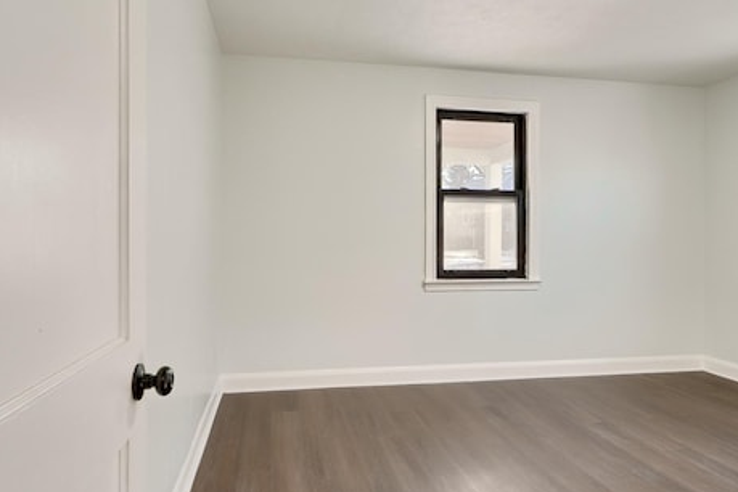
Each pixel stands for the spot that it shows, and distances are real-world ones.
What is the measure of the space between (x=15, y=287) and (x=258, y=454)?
2044 mm

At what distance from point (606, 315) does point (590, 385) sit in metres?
0.63

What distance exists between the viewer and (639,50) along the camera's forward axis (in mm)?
3051

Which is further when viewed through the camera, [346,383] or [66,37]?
[346,383]

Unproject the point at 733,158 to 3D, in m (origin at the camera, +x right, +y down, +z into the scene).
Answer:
(2.99, -0.72, 3.58)

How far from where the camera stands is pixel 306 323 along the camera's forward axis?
3203 mm

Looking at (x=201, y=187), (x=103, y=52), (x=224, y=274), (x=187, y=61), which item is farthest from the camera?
(x=224, y=274)

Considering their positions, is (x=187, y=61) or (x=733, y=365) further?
(x=733, y=365)

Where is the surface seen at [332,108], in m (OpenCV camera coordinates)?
(-0.29, -1.05, 3.21)

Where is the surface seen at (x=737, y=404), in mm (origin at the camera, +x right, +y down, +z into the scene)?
(2517, 1081, 3012)

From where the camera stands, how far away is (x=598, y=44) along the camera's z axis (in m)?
2.95

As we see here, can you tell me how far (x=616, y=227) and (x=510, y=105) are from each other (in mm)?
1381

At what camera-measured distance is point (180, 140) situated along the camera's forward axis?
173 centimetres

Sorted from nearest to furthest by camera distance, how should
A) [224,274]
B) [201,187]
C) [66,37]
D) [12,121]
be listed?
1. [12,121]
2. [66,37]
3. [201,187]
4. [224,274]

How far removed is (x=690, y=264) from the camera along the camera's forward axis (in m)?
3.80

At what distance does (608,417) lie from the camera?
278cm

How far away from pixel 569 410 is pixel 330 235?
6.65 ft

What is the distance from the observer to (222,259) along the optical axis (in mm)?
3042

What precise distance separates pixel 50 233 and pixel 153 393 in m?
0.95

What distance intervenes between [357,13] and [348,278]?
180 cm

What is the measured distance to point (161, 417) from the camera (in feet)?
4.69

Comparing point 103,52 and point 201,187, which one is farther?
point 201,187

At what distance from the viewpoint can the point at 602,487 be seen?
1971mm
